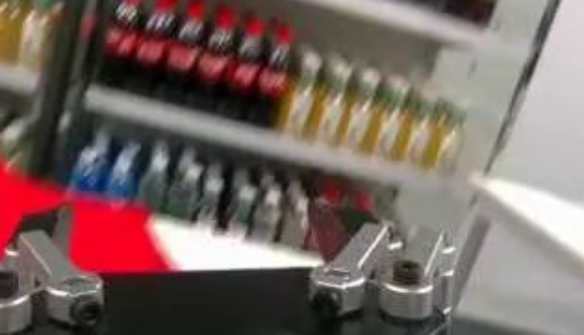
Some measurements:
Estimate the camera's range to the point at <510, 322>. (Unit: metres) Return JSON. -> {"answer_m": 2.39}
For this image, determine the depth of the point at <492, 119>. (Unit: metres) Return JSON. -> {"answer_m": 1.47}
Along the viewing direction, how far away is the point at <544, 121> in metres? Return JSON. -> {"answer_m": 2.18}
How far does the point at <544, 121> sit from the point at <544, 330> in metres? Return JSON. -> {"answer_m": 0.79}
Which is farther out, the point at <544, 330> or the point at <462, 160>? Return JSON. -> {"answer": "point at <544, 330>"}
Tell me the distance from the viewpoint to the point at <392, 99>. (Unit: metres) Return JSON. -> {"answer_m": 1.31}
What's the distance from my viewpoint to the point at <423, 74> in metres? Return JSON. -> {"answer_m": 1.51}
